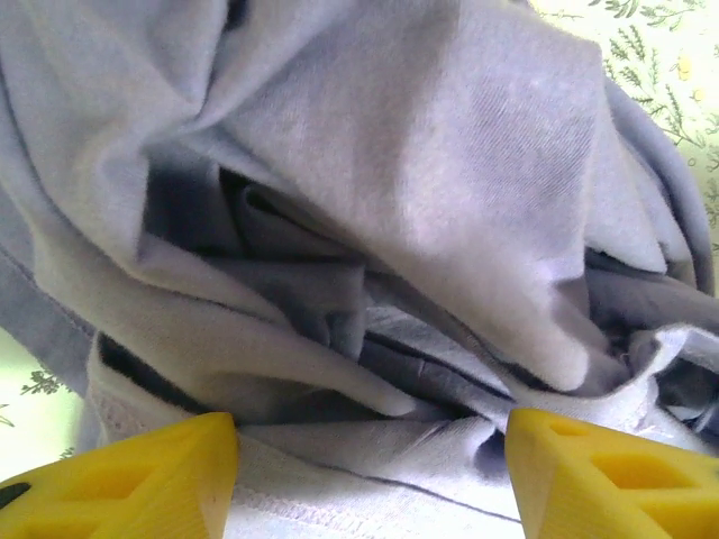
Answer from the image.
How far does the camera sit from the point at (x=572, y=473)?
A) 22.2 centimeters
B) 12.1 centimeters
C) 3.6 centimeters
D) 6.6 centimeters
D

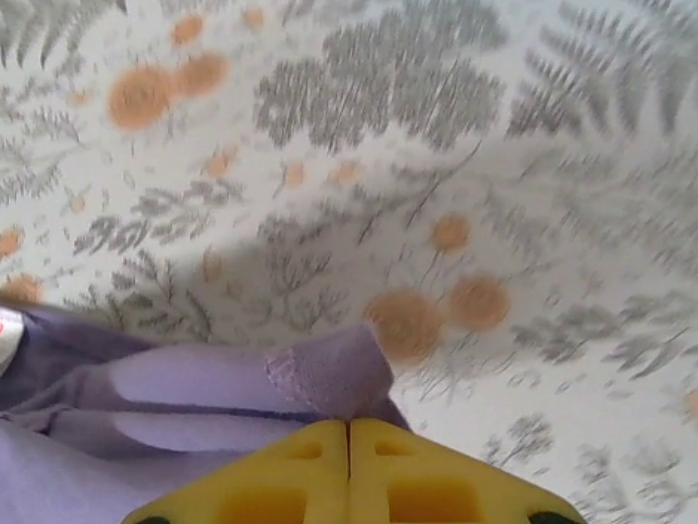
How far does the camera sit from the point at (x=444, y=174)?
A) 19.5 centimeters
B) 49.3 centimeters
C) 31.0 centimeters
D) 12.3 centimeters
C

